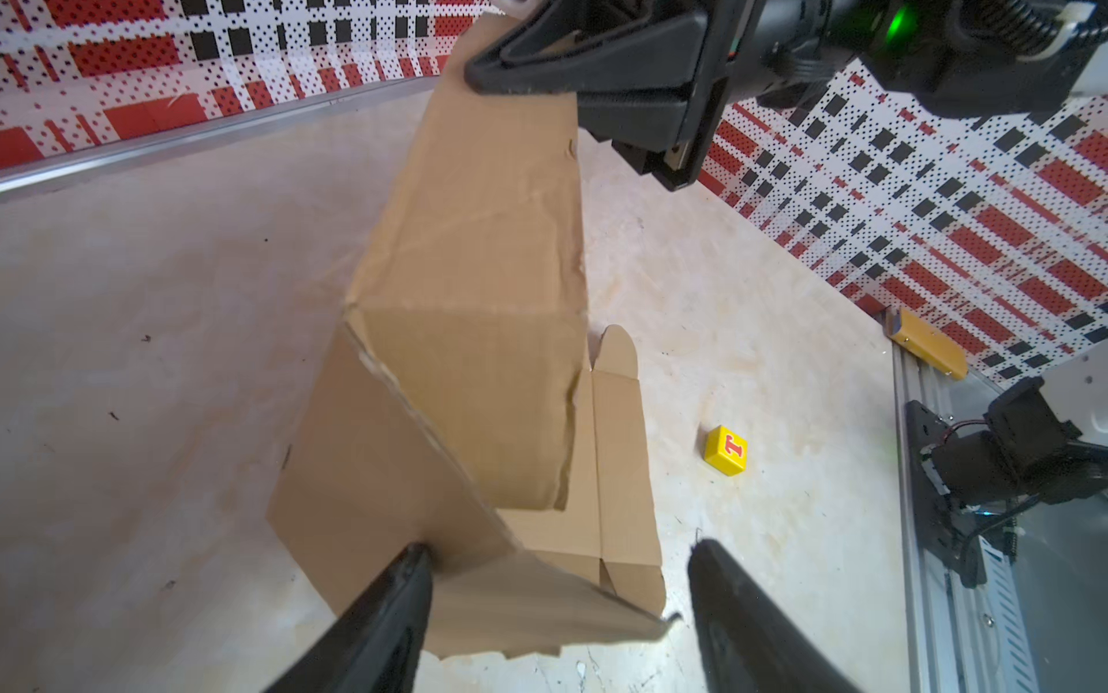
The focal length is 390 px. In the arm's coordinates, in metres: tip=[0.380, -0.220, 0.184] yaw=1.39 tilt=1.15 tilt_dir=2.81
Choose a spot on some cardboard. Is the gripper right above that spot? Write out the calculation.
Cardboard: at (467, 297)
Spot straight below the gripper: (463, 626)
Gap right in the image ≈ -0.033 m
Gap up in the image ≈ 0.036 m
Image right, in the arm's axes = (cos(yaw), sin(yaw)) = (cos(1.39), sin(1.39)) = (0.180, 0.984)
Image up, in the arm's axes = (-sin(yaw), cos(yaw)) = (-0.984, 0.180)
Move = gap right × image right + gap up × image up = -0.033 × (0.180, 0.984) + 0.036 × (-0.984, 0.180) = (-0.041, -0.026) m
Goal = tip + move = (0.380, -0.220) + (-0.041, -0.026) = (0.339, -0.246) m
Distance to move = √((-0.041)² + (-0.026)²) = 0.049 m
Lined up (within 0.02 m)? 0.049 ≥ 0.02, so no
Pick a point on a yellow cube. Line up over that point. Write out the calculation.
Yellow cube: at (725, 449)
Spot straight below the gripper: (463, 626)
Gap right in the image ≈ 0.205 m
Gap up in the image ≈ 0.122 m
Image right, in the arm's axes = (cos(yaw), sin(yaw)) = (cos(1.39), sin(1.39)) = (0.180, 0.984)
Image up, in the arm's axes = (-sin(yaw), cos(yaw)) = (-0.984, 0.180)
Move = gap right × image right + gap up × image up = 0.205 × (0.180, 0.984) + 0.122 × (-0.984, 0.180) = (-0.083, 0.224) m
Goal = tip + move = (0.380, -0.220) + (-0.083, 0.224) = (0.297, 0.004) m
Distance to move = √((-0.083)² + 0.224²) = 0.239 m
Lined up to begin with (within 0.02 m)? 0.239 ≥ 0.02, so no
